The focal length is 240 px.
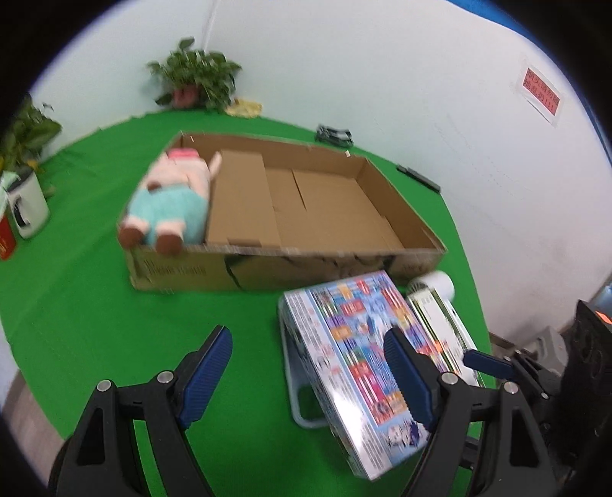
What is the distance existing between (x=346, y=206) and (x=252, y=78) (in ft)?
2.90

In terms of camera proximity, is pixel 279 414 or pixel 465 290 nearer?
pixel 279 414

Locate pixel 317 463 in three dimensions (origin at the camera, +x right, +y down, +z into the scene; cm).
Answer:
(1.0, 17.9, 15.5)

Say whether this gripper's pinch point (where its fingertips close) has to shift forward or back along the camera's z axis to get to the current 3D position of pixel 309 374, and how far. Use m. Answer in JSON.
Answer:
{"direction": "forward", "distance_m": 0.057}

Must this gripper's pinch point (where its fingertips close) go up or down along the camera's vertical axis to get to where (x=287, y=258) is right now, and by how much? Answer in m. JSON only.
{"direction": "up", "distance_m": 0.040}

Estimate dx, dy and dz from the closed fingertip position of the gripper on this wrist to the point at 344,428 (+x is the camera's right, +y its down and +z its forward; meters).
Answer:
(0.029, 0.087, 0.012)

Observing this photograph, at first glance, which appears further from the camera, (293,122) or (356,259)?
(293,122)

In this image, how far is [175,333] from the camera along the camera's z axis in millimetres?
206

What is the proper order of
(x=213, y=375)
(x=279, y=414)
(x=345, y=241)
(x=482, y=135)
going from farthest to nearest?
(x=482, y=135), (x=345, y=241), (x=279, y=414), (x=213, y=375)

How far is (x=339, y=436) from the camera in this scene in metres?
0.15

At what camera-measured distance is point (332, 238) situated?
0.37 meters

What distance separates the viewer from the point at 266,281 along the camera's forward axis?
253 millimetres

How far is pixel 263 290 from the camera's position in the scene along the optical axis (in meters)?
0.27

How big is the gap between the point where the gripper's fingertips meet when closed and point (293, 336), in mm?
85

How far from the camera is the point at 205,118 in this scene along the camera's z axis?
2.499ft

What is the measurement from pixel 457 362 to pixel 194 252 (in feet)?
0.97

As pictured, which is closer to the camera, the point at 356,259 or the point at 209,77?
the point at 356,259

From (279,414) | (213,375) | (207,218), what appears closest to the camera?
(213,375)

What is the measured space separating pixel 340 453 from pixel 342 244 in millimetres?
287

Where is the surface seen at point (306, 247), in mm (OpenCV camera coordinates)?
(1, -23, 339)

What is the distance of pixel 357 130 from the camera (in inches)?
34.12

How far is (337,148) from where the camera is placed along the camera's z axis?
810 millimetres

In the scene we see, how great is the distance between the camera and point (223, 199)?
264mm

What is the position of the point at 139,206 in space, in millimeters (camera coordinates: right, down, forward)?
(-165, -57, 186)

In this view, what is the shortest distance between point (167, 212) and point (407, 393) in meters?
0.23

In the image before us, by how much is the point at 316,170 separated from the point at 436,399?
20.83 inches

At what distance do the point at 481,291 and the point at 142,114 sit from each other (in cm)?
203.1
